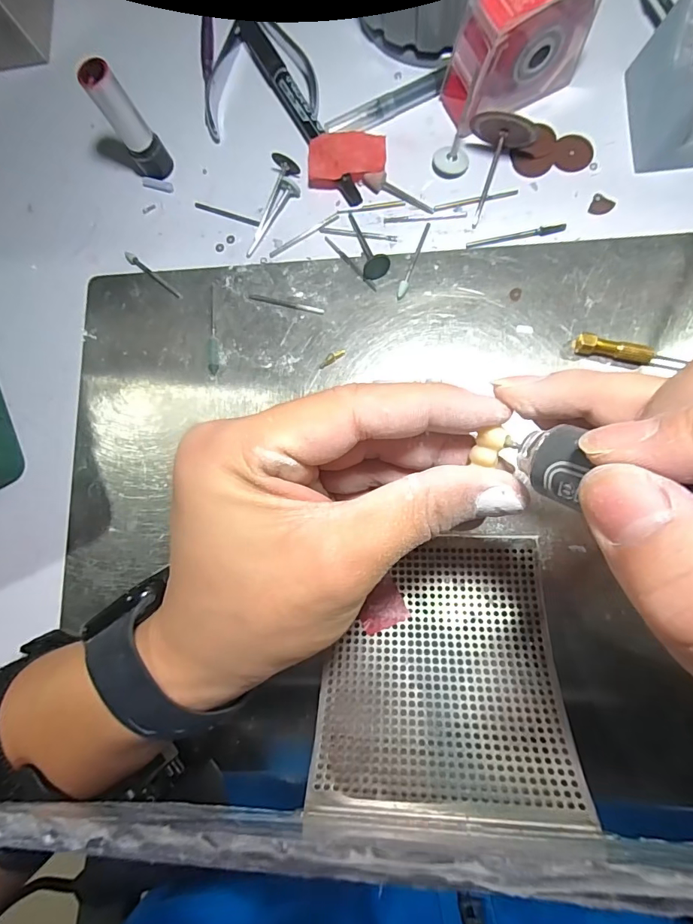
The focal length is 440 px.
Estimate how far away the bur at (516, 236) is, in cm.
23.2
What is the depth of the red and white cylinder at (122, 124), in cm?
23.8
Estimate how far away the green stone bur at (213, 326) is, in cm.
24.7
